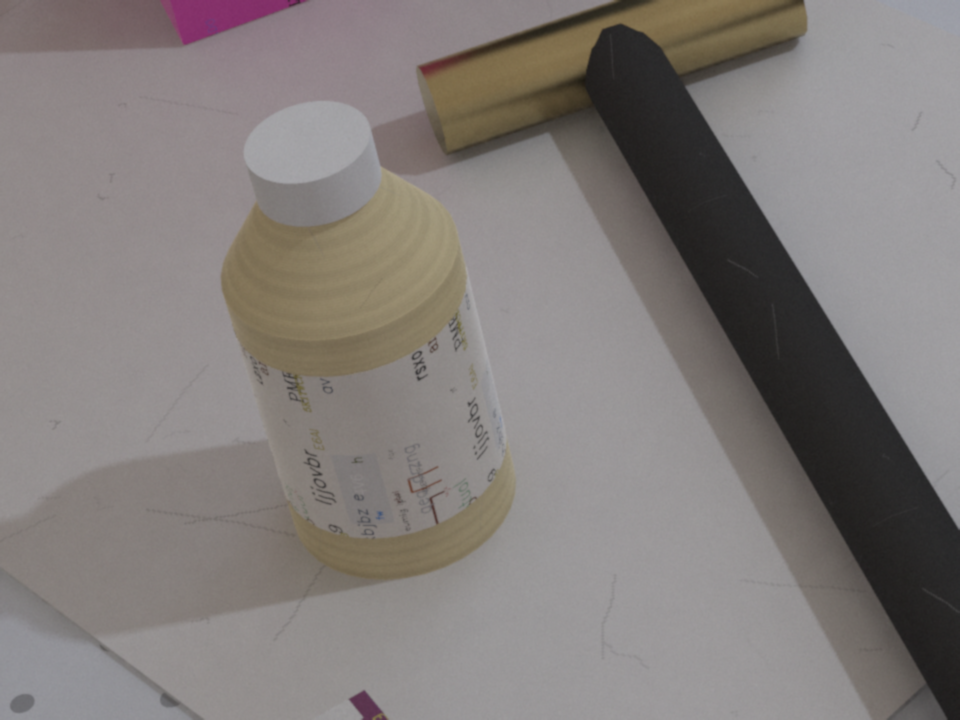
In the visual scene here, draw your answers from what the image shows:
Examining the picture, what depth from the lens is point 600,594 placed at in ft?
2.56

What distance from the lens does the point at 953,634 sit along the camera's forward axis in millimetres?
718

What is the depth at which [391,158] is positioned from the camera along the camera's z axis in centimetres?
92.2

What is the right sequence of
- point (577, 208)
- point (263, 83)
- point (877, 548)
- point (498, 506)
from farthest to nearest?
point (263, 83)
point (577, 208)
point (498, 506)
point (877, 548)

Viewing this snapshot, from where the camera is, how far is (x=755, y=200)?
85.0 centimetres

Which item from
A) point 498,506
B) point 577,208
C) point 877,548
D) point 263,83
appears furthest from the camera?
point 263,83

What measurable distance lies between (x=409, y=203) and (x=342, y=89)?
0.20 metres

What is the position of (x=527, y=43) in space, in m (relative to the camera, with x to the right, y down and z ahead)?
(0.013, -0.090, 0.907)

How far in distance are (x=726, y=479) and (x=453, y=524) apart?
70mm

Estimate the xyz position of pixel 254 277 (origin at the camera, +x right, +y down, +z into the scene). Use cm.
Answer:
(-5.3, -1.9, 75.0)

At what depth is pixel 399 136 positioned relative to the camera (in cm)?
92.9

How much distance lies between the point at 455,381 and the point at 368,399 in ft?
0.08

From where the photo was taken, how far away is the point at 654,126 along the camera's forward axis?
871 mm

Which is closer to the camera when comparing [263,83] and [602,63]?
[602,63]

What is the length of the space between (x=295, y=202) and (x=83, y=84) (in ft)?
0.85

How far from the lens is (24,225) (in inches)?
36.60

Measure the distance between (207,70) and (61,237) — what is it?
8.0 centimetres

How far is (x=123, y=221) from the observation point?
92.3cm

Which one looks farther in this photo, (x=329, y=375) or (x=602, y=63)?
(x=602, y=63)

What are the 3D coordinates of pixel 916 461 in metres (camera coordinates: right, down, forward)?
(0.105, 0.024, 0.768)

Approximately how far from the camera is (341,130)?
741mm

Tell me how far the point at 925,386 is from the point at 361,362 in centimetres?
15.6

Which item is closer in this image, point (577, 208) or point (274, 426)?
point (274, 426)
